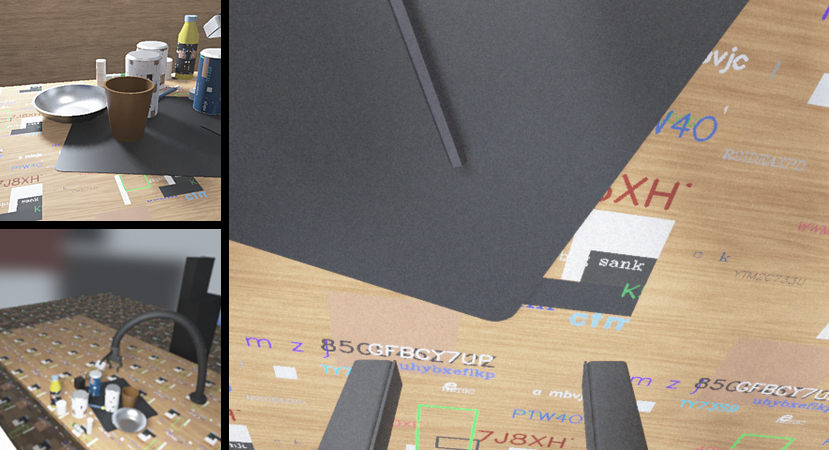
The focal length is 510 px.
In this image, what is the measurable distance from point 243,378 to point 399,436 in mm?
100

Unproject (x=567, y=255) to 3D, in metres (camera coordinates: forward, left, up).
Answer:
(0.225, -0.017, -0.013)

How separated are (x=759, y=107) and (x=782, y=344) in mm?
145

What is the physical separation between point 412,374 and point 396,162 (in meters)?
0.141

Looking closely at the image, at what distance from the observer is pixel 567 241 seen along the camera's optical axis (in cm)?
21.8

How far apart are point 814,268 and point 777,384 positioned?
93mm

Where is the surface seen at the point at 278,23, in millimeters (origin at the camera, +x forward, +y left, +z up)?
(159, 77, 62)

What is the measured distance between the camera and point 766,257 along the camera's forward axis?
0.225 meters

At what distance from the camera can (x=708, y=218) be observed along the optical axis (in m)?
0.210

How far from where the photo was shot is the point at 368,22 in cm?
15.9

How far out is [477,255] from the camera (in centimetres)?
22.3

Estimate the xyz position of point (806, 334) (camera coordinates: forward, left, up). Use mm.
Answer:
(260, -141, -55)

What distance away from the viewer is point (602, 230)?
8.47 inches

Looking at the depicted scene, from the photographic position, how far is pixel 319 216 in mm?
209

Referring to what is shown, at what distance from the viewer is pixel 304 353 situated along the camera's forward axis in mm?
272

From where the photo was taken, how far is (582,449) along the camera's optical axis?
1.116 ft
